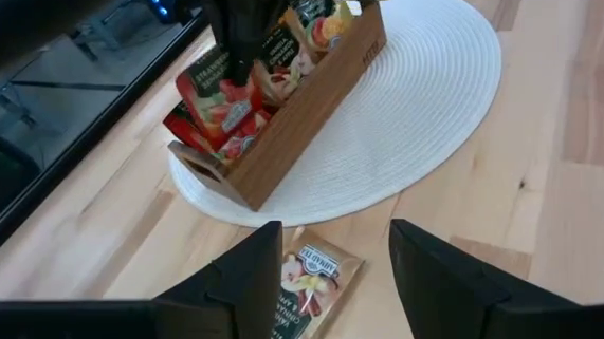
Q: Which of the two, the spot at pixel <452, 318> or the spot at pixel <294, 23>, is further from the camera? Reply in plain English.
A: The spot at pixel <294, 23> is the more distant one.
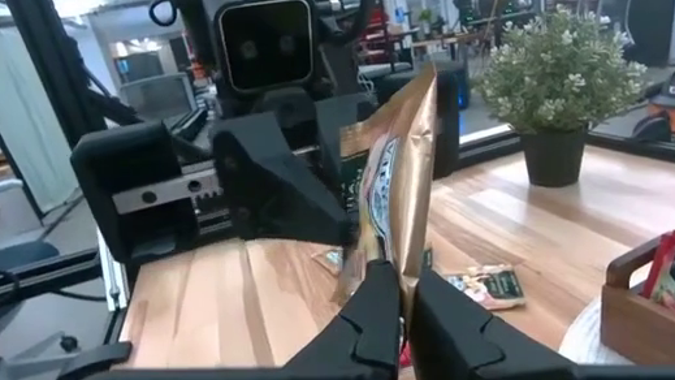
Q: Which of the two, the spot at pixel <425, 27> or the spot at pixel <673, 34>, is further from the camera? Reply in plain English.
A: The spot at pixel <425, 27> is the more distant one.
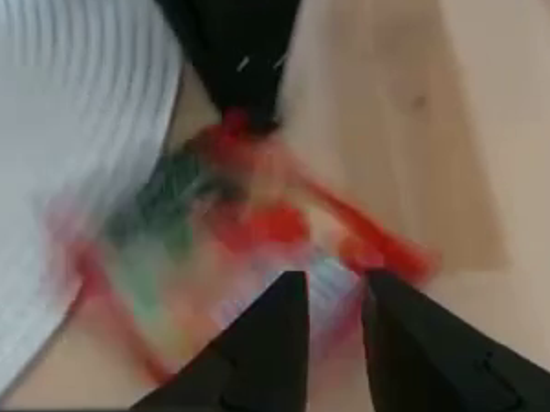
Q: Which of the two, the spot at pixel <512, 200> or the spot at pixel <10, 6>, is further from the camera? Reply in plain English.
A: The spot at pixel <10, 6> is the more distant one.
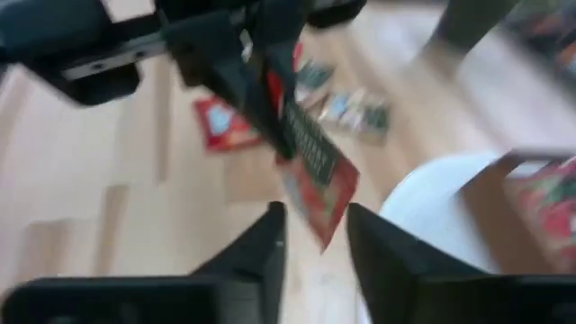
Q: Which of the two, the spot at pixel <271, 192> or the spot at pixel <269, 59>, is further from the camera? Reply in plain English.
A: The spot at pixel <271, 192> is the more distant one.
